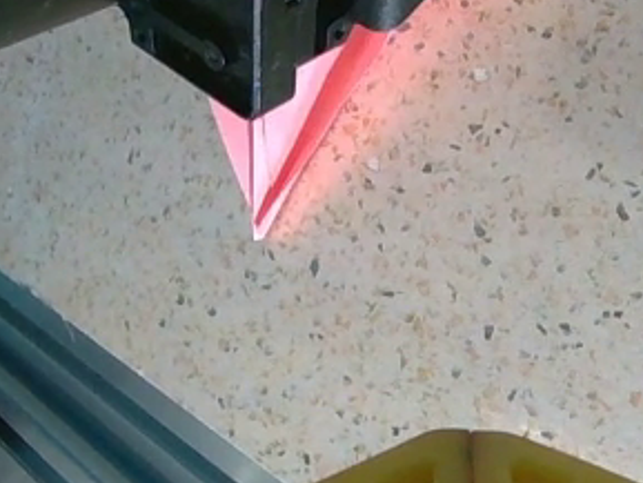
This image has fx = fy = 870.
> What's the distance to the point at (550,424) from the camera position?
approximately 20.1 cm
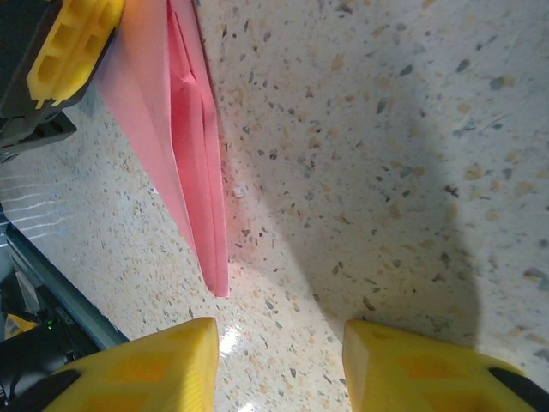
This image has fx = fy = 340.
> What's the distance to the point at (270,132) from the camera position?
approximately 9.4 cm
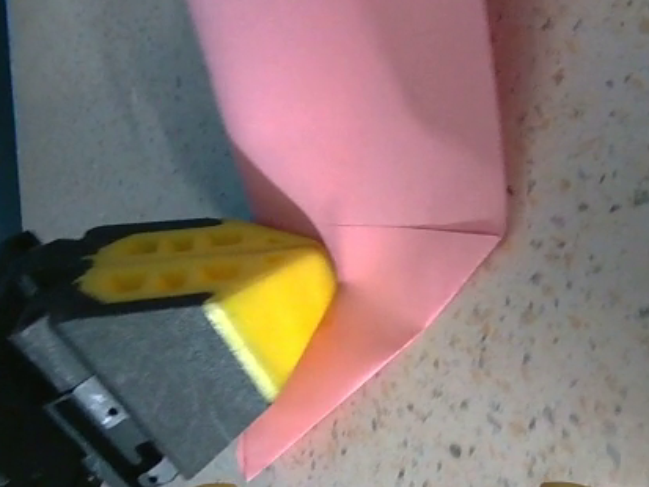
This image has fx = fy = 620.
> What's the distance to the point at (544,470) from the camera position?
approximately 12.1 cm
